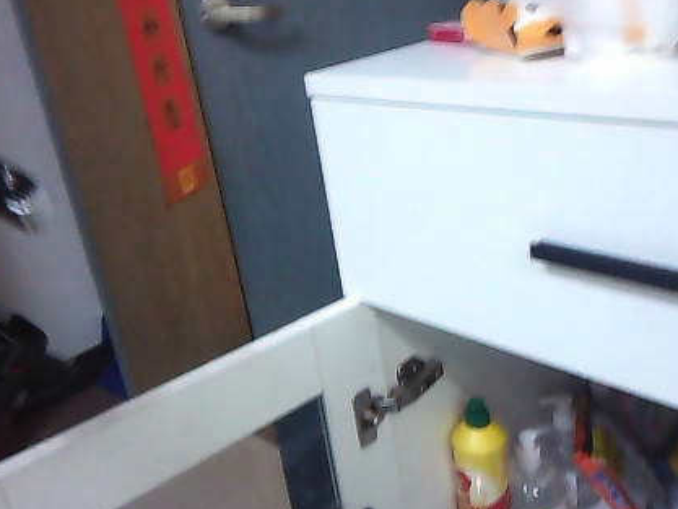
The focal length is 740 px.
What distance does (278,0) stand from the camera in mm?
1216

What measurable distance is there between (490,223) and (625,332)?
0.121 meters

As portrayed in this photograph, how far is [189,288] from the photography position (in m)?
2.172

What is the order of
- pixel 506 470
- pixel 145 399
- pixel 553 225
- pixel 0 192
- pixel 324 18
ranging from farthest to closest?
1. pixel 324 18
2. pixel 506 470
3. pixel 145 399
4. pixel 553 225
5. pixel 0 192

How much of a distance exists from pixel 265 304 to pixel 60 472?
0.915 metres

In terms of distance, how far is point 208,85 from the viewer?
131.9 centimetres

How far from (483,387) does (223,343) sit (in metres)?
1.587

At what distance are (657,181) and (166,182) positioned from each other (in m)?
1.746

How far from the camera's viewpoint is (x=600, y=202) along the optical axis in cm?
45.4

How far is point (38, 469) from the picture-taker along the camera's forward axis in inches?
21.29

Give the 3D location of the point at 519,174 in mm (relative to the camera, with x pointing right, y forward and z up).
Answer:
(123, 493, 54)

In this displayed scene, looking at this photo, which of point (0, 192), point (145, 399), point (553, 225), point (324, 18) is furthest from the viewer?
point (324, 18)

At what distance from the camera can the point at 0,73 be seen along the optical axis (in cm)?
201.9

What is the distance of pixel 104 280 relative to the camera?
6.224 ft

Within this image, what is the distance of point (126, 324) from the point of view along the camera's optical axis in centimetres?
196.3

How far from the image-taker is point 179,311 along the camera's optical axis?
2.137 m

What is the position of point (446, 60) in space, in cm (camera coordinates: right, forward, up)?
(8.7, 59.0, 15.7)

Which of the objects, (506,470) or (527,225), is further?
(506,470)

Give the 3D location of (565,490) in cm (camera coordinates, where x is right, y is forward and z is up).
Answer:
(27.6, 88.8, -28.8)

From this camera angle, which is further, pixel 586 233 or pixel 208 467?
pixel 208 467

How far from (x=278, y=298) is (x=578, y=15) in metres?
1.033

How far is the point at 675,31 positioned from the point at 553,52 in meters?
0.099

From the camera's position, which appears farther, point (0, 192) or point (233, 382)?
point (233, 382)
